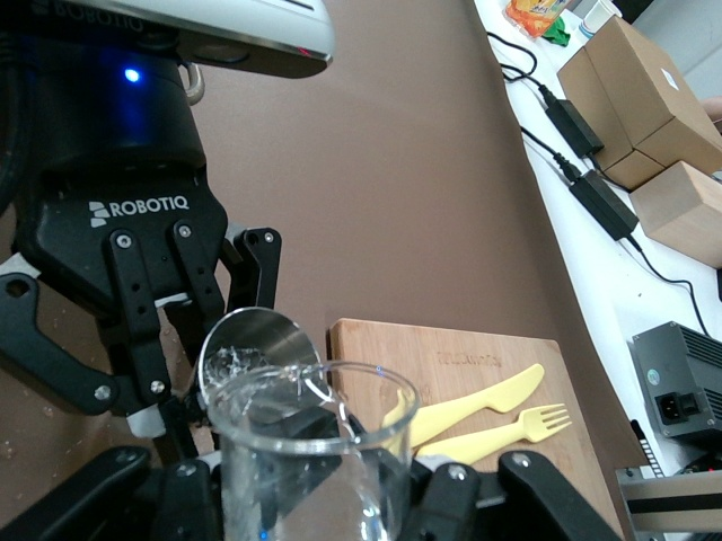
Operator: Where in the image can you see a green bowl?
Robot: No green bowl visible.
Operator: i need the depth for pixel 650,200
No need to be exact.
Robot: 723 mm.
